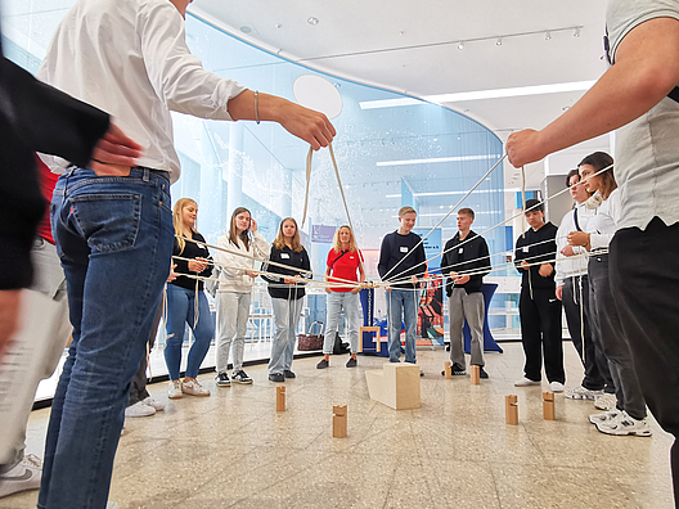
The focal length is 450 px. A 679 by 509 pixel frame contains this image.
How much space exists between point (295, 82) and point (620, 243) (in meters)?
5.54

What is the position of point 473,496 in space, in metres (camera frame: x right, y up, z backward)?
(0.39, -0.69, -1.26)

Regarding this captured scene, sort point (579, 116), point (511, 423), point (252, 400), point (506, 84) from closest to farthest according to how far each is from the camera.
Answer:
point (579, 116), point (511, 423), point (252, 400), point (506, 84)

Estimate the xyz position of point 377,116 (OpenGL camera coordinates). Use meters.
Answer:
(0.59, 2.12, -6.81)

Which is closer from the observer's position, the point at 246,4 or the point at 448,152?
the point at 246,4

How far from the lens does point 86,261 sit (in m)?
0.87

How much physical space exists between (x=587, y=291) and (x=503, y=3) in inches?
139

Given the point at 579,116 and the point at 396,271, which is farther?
the point at 396,271

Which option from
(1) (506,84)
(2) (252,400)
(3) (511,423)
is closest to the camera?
(3) (511,423)

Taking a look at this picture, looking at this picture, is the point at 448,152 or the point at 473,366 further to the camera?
the point at 448,152

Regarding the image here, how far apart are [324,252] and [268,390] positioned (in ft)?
11.3

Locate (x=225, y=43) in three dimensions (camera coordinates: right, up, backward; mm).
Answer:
(-1270, 2382, -5092)

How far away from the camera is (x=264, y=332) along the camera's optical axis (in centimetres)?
612

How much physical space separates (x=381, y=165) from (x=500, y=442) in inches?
212

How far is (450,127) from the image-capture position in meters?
7.33

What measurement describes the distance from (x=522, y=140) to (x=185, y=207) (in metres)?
2.56

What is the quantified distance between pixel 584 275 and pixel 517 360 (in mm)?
2420

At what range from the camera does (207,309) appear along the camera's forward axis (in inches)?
123

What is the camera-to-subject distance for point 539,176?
31.1ft

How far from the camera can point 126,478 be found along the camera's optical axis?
1.45 m

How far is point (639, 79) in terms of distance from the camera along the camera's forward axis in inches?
22.2

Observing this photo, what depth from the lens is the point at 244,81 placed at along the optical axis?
523 centimetres

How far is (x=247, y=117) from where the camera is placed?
0.82 m
